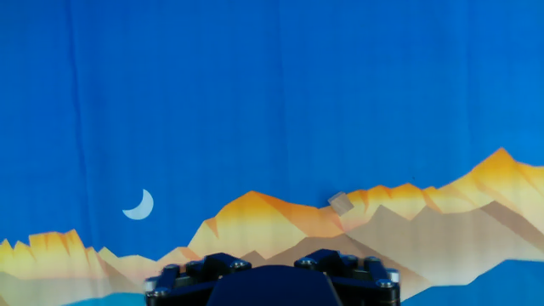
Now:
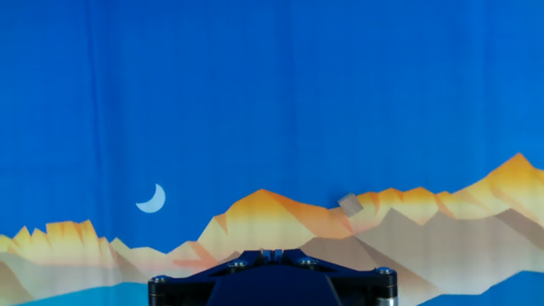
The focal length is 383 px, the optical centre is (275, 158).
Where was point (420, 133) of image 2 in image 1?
[406, 131]
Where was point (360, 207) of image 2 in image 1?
[351, 205]
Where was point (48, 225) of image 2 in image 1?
[30, 237]
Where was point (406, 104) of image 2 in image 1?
[392, 102]
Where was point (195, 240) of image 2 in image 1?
[186, 245]
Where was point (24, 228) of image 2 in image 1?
[5, 241]
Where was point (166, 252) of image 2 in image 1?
[155, 260]
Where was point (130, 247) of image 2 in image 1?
[118, 256]
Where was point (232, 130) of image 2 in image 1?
[219, 133]
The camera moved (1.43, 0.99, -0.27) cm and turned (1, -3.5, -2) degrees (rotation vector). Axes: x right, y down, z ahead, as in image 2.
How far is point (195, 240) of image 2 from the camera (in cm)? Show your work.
Same point in image 1: (186, 245)
Lens distortion: small
Corrected for the turn = (186, 245) rotated by (-1, 3.5, 2) degrees = (207, 248)
Parallax in x = 207 − 195 = 12 px
Pixels from centre = 207 − 275 = -68 px
Depth = (focal length × move right − pixels from centre × move ahead) ÷ parallax = (383 × 1.43 − (-68) × (-0.27)) ÷ 12 = (547.69 − 18.36) ÷ 12 = 529.33 ÷ 12 = 44.1 cm
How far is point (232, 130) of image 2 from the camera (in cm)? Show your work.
Same point in image 1: (219, 133)
Lens distortion: small
Corrected for the turn = (219, 133) rotated by (-1, 3.5, 2) degrees = (244, 138)
Parallax in x = 244 − 232 = 12 px
Pixels from centre = 244 − 275 = -31 px
Depth = (focal length × move right − pixels from centre × move ahead) ÷ parallax = (383 × 1.43 − (-31) × (-0.27)) ÷ 12 = (547.69 − 8.37) ÷ 12 = 539.32 ÷ 12 = 44.9 cm
